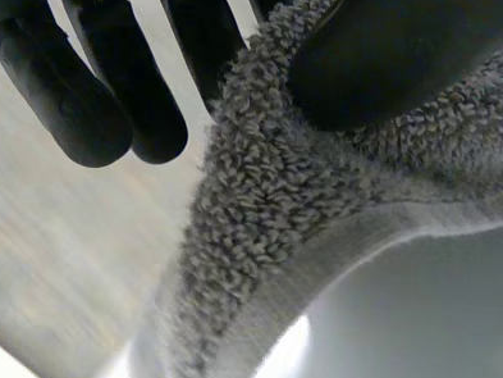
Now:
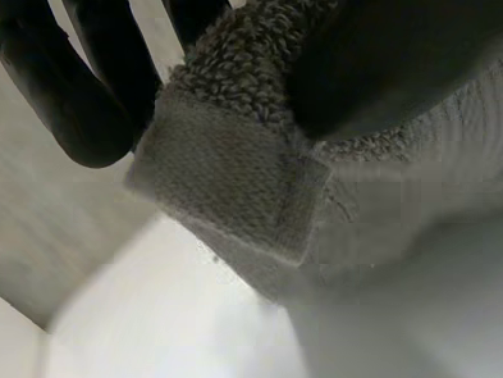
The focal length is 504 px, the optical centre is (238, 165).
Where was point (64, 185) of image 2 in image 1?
[98, 249]
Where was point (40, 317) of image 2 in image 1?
out of view
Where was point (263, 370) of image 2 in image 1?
out of view
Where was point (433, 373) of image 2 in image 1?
out of view
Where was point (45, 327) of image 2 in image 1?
out of view
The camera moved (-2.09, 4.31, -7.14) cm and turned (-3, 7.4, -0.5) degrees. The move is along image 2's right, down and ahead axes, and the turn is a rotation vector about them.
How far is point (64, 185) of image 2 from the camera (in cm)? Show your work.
Match in image 1: (98, 249)
Lens distortion: small
Corrected for the turn = (98, 249) rotated by (3, -7.4, 0.5) degrees = (26, 224)
Shift in y = 224 - 185 = 39 px
Pixels from centre = 224 - 165 = 59 px
Depth = (focal length * move down - pixels from centre * move ahead) / shift = (504 * 4.31 - 59 * (-7.14)) / 39 = (2172.24 - (-421.26)) / 39 = 2593.5 / 39 = 66.5 cm
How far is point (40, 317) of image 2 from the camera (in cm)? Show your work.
Match in image 1: out of view, so can't triangulate
Depth by eye ~ 68.8 cm
